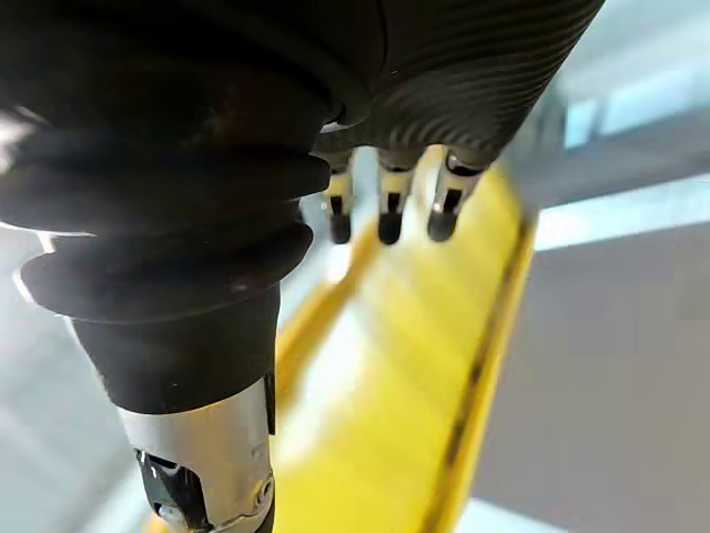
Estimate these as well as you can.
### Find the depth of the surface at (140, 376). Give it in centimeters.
Approximately 7.0cm.

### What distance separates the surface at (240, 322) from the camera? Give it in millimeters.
About 71mm.

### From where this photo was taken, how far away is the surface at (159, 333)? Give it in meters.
Roughly 0.066m from the viewpoint.

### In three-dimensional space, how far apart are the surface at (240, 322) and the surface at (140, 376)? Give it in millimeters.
Approximately 24mm.

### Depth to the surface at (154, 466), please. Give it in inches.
Roughly 3.1in from the viewpoint.

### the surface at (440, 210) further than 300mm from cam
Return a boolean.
false

